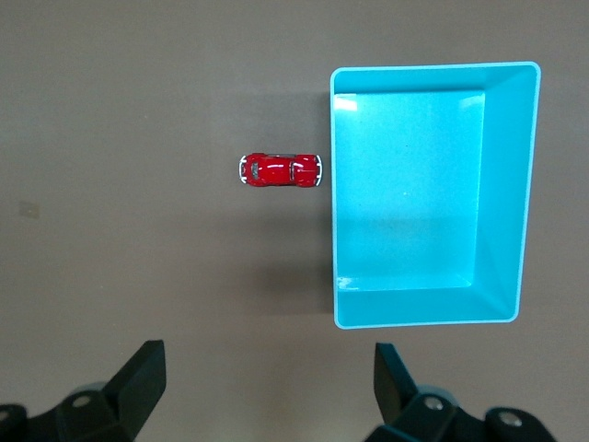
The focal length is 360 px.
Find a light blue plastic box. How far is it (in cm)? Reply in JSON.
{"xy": [433, 142], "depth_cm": 51.8}
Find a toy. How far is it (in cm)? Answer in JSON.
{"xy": [260, 169], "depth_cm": 47.9}
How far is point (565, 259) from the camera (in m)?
0.55
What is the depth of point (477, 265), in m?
0.55
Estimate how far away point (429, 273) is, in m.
0.55
